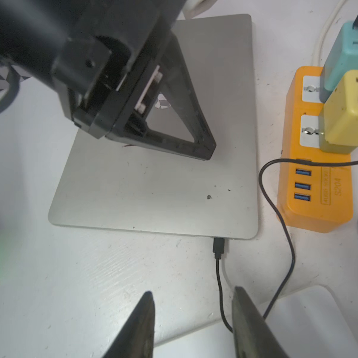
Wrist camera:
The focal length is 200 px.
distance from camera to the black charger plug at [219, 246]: 18.1 centimetres
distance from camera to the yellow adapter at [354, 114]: 14.2 centimetres
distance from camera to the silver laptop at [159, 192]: 20.9 centimetres
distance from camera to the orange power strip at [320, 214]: 15.9 centimetres
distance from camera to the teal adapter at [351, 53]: 15.9 centimetres
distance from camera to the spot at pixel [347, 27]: 16.8 centimetres
